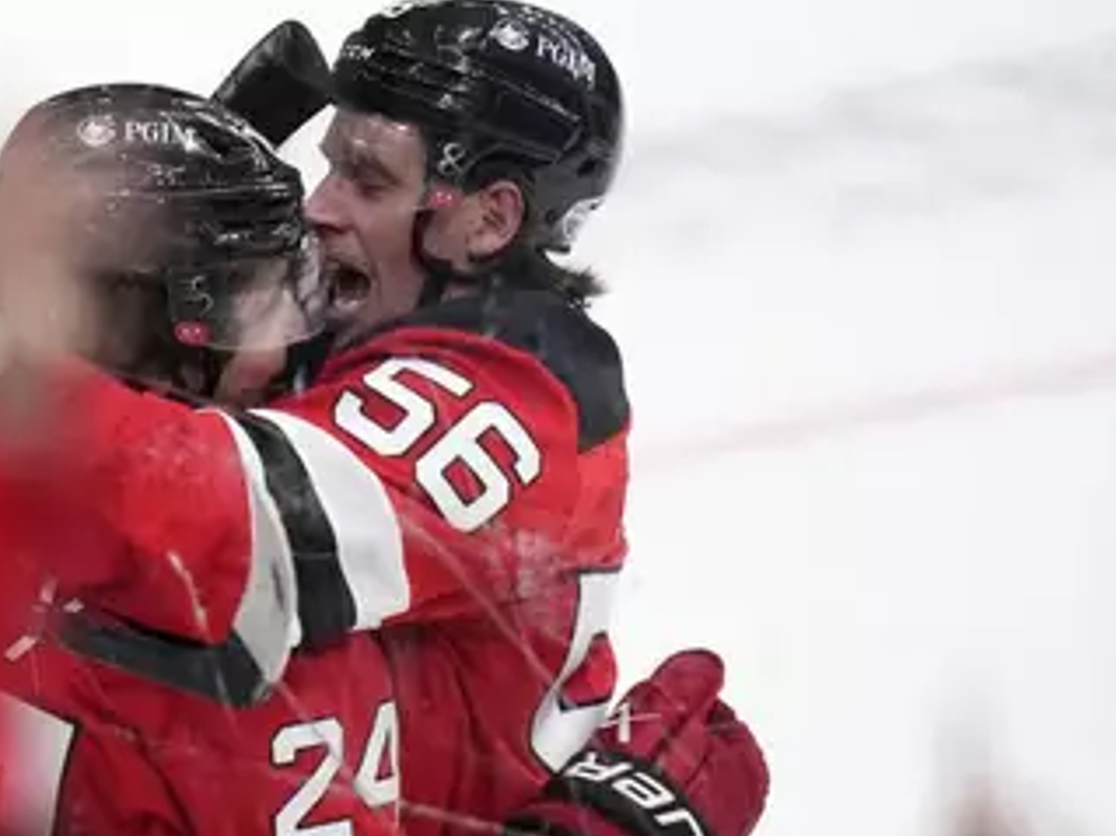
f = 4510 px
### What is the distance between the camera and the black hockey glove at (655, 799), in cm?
355.2 centimetres

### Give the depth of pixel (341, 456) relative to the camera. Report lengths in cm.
338.9 centimetres

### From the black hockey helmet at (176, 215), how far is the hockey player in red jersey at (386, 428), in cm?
22.7 centimetres

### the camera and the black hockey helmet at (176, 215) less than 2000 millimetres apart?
no

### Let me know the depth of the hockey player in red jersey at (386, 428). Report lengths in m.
3.414 metres

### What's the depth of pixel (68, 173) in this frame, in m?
3.402 metres

